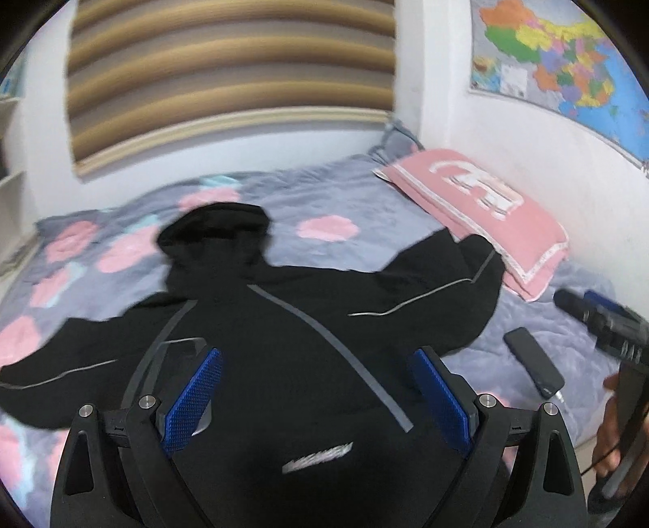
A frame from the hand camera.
Q: Which is at less depth: point (464, 166) or point (259, 386)?
A: point (259, 386)
Q: What's the camera depth reading for point (520, 223) (centimeters)?
A: 51.0 centimetres
Q: Say whether point (221, 228) is located less than 30 centimetres from the camera that shot this. Reply YES or NO.
A: NO
Q: What's the depth to point (528, 217) (centimeters)?
A: 51.2 centimetres
Q: Under 40 centimetres from the camera, point (224, 176)? Reply YES or NO.
A: NO
